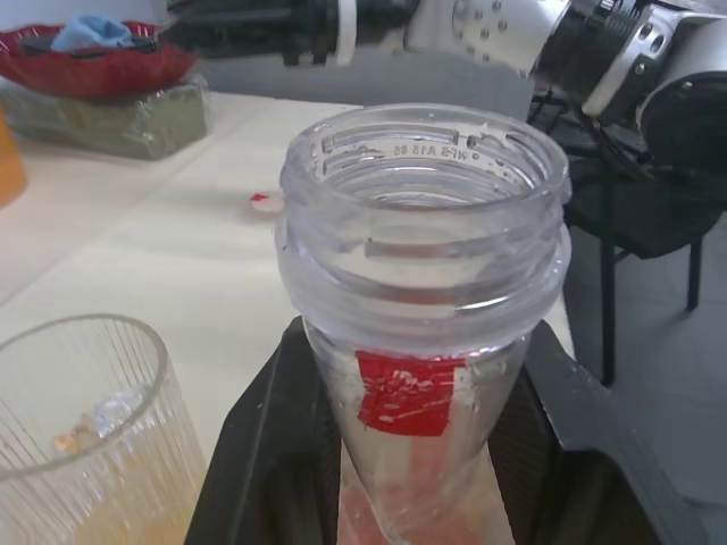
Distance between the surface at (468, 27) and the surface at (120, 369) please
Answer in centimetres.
25.9 centimetres.
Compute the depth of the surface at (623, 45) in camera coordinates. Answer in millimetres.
244 millimetres.
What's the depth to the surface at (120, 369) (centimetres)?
18.1 centimetres.
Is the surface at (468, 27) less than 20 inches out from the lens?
Yes.
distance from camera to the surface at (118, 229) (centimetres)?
39.0 centimetres.
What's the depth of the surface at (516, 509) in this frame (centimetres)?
6.7 centimetres.
